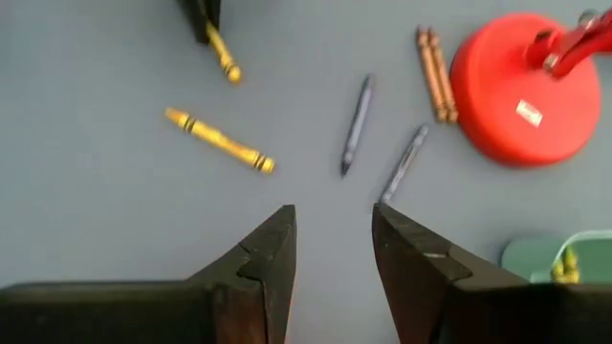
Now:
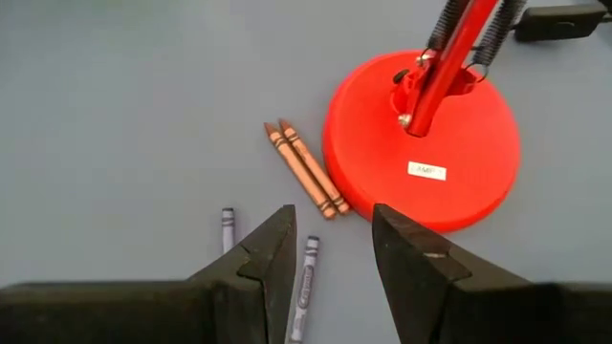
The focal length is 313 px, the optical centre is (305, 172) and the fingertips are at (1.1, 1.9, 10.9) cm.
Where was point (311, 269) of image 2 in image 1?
[416, 148]
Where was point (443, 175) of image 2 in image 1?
[538, 120]
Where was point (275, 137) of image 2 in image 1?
[422, 39]
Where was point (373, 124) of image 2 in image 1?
[503, 68]
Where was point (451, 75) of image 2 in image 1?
out of view
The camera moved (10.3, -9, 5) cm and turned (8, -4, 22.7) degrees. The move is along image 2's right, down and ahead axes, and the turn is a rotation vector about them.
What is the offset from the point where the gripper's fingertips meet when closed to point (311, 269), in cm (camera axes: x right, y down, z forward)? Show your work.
Same point in image 1: (416, 148)
Lens distortion: small
With the camera's turn undone = (416, 148) rotated by (-8, 4, -22.7) degrees = (430, 145)
Disparity in y = 145 - 269 = -124 px
Pixels from centre = 145 - 172 = -27 px
Depth = (focal length × move down - pixels from centre × move ahead) / disparity = (313 × (-9) - (-27) × 5) / (-124) = (-2817 - (-135)) / (-124) = -2682 / (-124) = 21.6 cm
Right of the camera = (x - centre x) × depth / focal length = (311 - 305) × 21.6 / 313 = 0.4 cm
Down from the camera = (y - centre y) × depth / focal length = (269 - 172) × 21.6 / 313 = 6.7 cm
Offset = (right, down, depth) - fingertips = (0.4, 6.7, 21.6) - (1.1, 1.9, 10.9) = (-0.7, 4.8, 10.7) cm
Between the fingers? no
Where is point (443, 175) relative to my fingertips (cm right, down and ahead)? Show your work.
Same point in image 1: (538, 120)
Lens distortion: small
With the camera's turn undone = (538, 120) rotated by (-8, 4, -22.7) degrees = (533, 70)
Disparity in y = 70 - 175 = -105 px
Pixels from centre = 70 - 172 = -102 px
Depth = (focal length × move down - pixels from centre × move ahead) / disparity = (313 × (-9) - (-102) × 5) / (-105) = (-2817 - (-510)) / (-105) = -2307 / (-105) = 22.0 cm
Right of the camera = (x - centre x) × depth / focal length = (443 - 305) × 22.0 / 313 = 9.7 cm
Down from the camera = (y - centre y) × depth / focal length = (175 - 172) × 22.0 / 313 = 0.2 cm
Offset = (right, down, depth) - fingertips = (9.7, 0.2, 22.0) - (1.1, 1.9, 10.9) = (8.6, -1.7, 11.1) cm
Between the fingers? no
